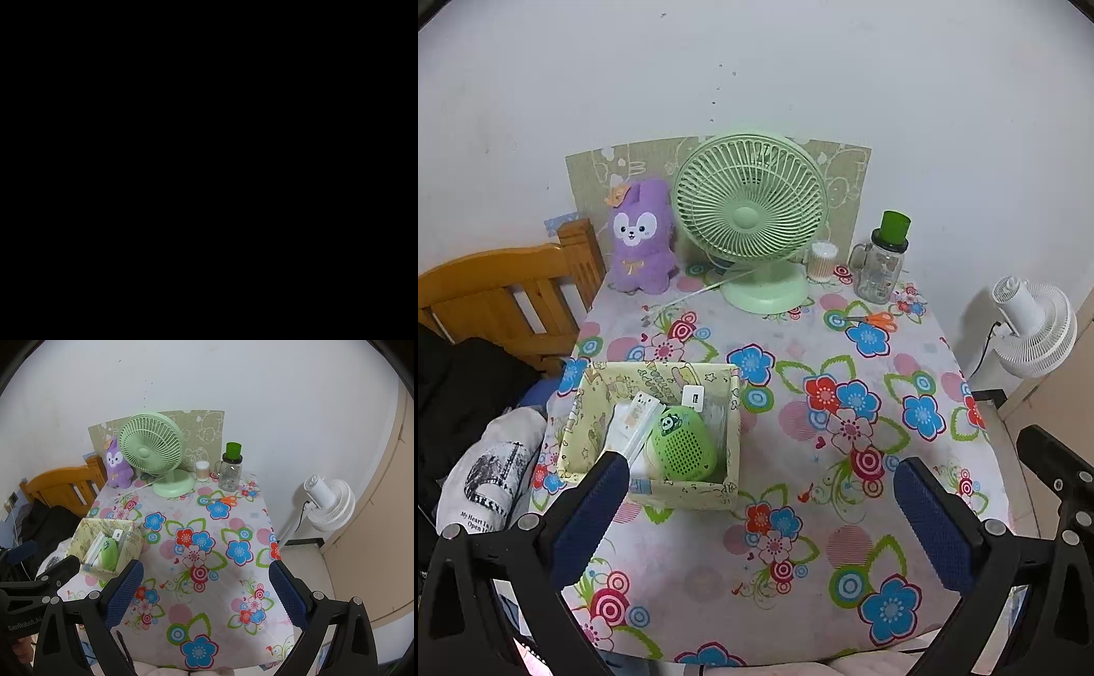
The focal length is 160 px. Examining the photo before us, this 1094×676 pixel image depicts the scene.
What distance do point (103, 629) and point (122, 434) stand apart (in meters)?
0.486

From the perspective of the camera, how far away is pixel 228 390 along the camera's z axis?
1.452 feet

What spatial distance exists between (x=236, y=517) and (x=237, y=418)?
386mm

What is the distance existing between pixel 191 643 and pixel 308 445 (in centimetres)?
87.1

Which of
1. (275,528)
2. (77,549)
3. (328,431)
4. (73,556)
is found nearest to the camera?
(73,556)

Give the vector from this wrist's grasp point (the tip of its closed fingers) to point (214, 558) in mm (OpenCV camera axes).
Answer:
(22, 80, 305)

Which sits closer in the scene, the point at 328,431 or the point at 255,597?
the point at 255,597

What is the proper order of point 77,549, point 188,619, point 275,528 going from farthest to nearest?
point 275,528 > point 77,549 > point 188,619

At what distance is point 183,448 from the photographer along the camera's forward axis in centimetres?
42.5

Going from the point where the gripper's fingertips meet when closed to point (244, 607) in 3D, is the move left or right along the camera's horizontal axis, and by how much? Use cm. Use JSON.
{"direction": "right", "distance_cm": 9.5}

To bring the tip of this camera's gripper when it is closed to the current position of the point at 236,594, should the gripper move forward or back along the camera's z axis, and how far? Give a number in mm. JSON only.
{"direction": "forward", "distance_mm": 237}

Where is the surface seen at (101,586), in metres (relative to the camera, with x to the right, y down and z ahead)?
(-0.303, 0.201, 0.358)

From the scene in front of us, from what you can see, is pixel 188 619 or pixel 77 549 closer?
pixel 188 619

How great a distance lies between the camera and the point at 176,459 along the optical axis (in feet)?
1.480

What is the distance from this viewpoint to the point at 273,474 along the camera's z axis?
725 millimetres

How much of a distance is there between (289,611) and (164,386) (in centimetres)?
66.5

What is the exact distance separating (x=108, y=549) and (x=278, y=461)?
0.760 meters

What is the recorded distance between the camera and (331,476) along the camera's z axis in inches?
27.78

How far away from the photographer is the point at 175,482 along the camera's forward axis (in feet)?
2.035

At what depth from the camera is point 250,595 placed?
1.188 feet

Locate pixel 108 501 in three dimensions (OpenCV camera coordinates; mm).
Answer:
(-414, -68, 586)

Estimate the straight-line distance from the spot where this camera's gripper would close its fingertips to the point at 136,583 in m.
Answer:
0.060

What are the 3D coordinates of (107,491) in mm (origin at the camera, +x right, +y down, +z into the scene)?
(-455, -116, 626)

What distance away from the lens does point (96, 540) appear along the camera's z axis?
15.23 inches

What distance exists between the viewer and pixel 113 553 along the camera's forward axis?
35.1 cm

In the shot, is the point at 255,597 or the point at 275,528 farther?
the point at 275,528

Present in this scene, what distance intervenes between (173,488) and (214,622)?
0.483 m
